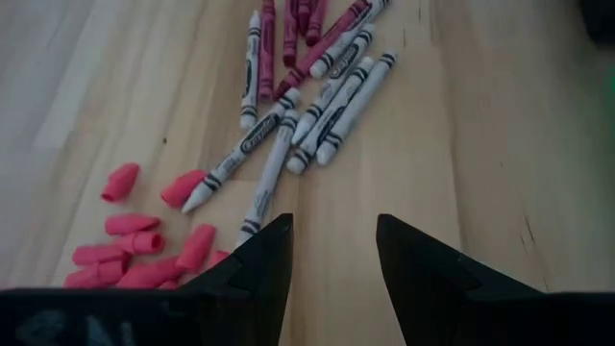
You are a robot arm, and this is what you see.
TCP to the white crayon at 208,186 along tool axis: 2.1 inches
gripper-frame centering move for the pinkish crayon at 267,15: 1.5 inches left, 3.3 inches up
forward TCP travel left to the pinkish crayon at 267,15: 5.2 inches
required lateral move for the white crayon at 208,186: left
